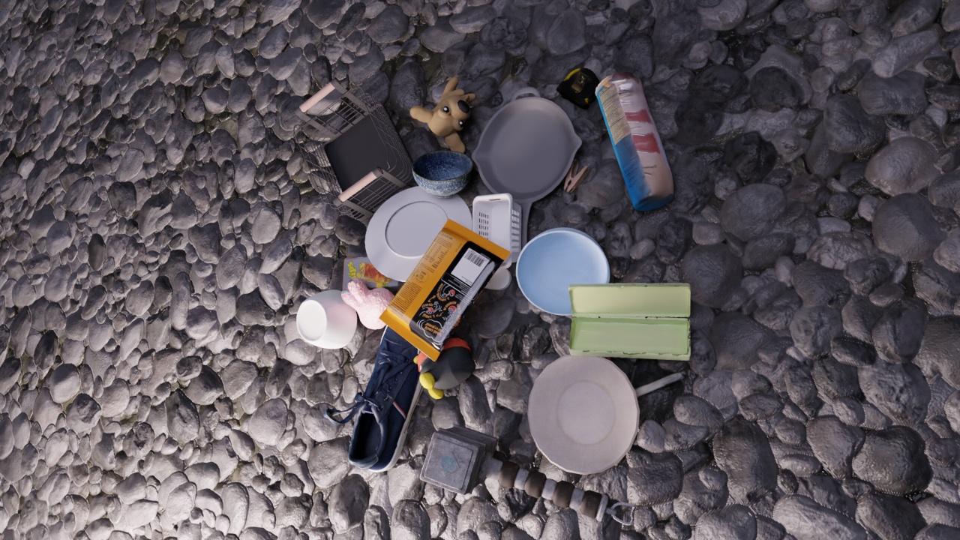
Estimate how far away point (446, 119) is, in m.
1.253
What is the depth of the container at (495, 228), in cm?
121.0
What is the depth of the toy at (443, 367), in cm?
120.1
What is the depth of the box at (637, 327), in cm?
108.2
